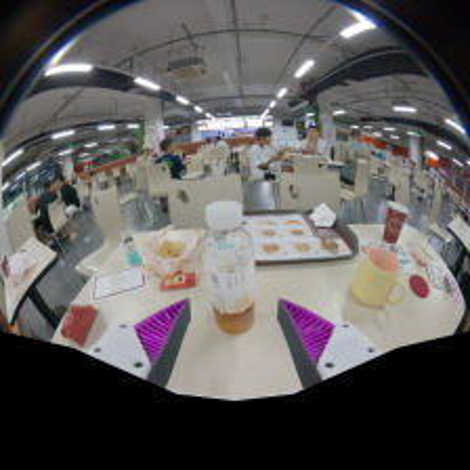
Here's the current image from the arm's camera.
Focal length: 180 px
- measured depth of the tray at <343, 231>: 49.2 cm
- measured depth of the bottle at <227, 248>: 20.0 cm
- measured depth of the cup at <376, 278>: 24.4 cm
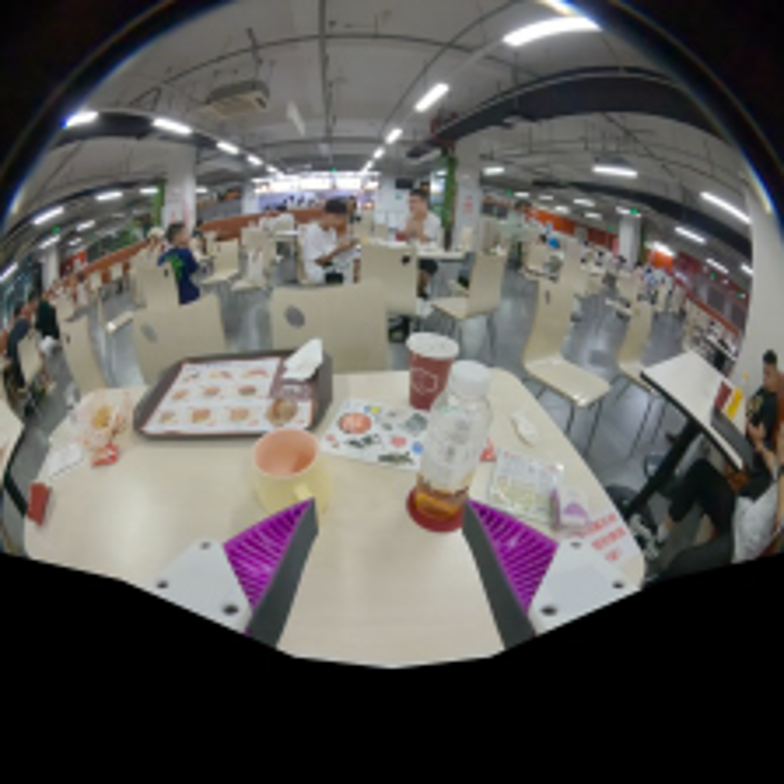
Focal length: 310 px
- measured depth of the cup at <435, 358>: 49.9 cm
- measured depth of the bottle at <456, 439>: 28.8 cm
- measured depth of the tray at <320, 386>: 56.4 cm
